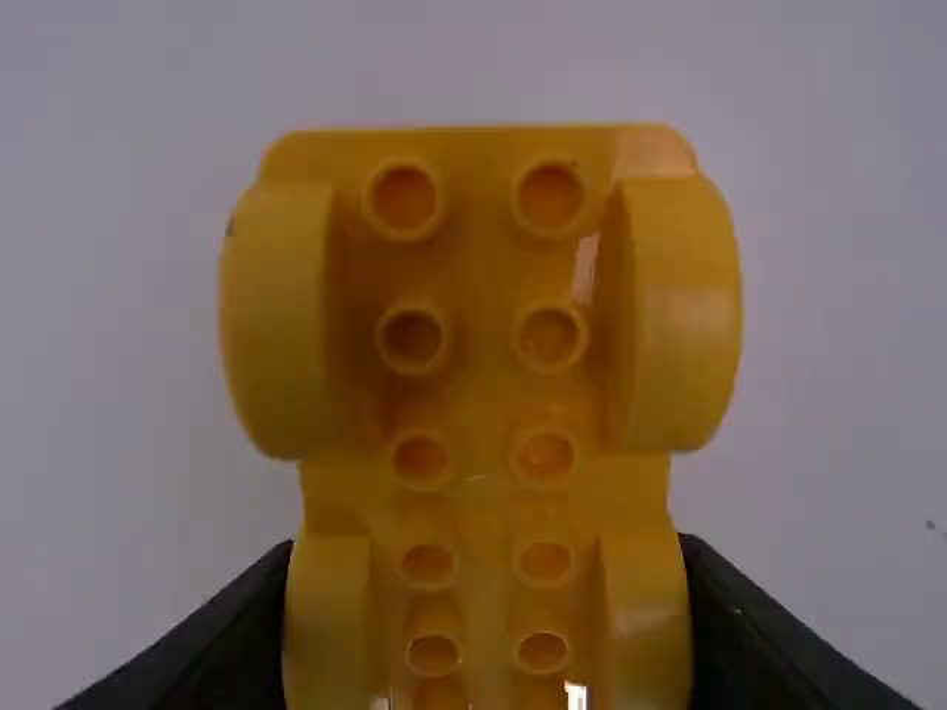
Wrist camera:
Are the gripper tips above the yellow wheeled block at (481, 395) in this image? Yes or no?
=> No.
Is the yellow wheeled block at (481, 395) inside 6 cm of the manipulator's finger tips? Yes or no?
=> Yes.
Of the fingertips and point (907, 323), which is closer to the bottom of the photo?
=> The fingertips.
